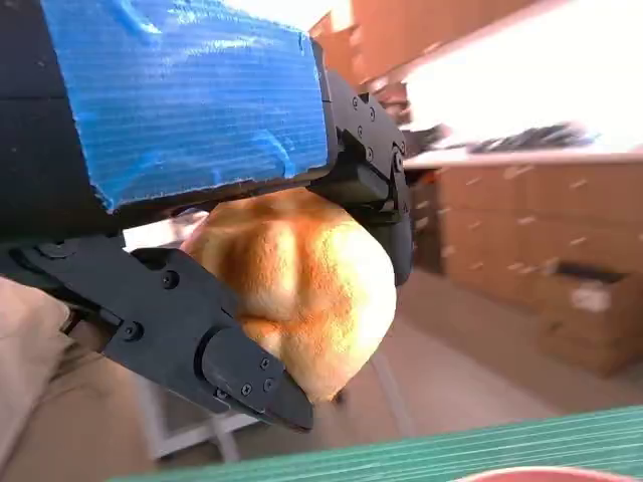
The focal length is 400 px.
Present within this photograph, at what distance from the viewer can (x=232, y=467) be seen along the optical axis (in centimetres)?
36.9

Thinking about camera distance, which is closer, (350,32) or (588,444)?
(588,444)

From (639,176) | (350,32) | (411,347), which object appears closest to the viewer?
(639,176)

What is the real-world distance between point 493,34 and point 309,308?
2.499 metres

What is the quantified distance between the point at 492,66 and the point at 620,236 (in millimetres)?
1257

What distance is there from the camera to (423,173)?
2.586 meters

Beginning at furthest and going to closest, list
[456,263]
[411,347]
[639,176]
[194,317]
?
[456,263] > [411,347] > [639,176] > [194,317]

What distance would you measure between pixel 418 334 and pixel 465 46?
1686 millimetres

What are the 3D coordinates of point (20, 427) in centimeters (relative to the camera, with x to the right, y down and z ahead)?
(-125.3, 76.9, 163.3)

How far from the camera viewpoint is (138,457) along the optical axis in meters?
1.446

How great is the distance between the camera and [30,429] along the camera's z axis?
1701 millimetres

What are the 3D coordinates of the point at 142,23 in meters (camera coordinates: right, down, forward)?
(-0.025, -0.031, 0.056)

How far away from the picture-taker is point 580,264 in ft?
5.242

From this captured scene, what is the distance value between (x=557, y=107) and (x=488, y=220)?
63.4cm

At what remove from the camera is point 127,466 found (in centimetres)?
140.6

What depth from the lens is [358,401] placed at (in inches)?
60.36

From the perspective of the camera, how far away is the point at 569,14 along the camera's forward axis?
178.8cm

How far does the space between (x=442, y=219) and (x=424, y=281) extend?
0.459 meters

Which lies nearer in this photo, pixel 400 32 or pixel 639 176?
pixel 639 176

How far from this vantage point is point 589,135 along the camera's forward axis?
1.793 meters

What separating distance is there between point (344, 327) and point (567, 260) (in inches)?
74.06

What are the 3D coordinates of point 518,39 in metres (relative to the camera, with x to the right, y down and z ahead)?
(1.039, -1.067, 2.041)
